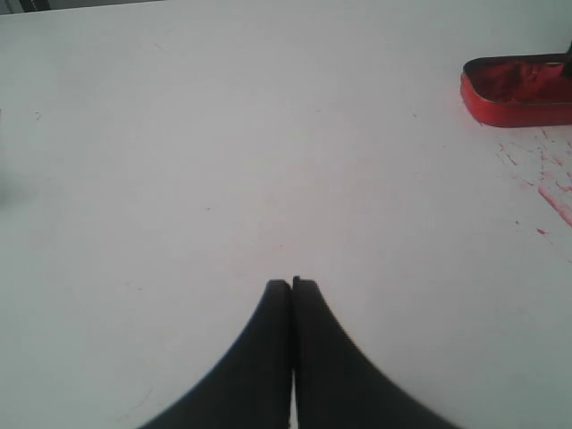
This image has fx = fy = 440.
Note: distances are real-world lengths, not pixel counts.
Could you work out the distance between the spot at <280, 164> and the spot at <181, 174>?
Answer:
about 8.8 cm
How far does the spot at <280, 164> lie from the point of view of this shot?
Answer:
about 39.7 cm
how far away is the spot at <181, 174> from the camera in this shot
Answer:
about 39.3 cm
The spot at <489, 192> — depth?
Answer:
about 35.4 cm
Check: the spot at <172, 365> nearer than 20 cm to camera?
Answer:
no
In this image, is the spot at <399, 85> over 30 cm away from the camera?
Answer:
yes
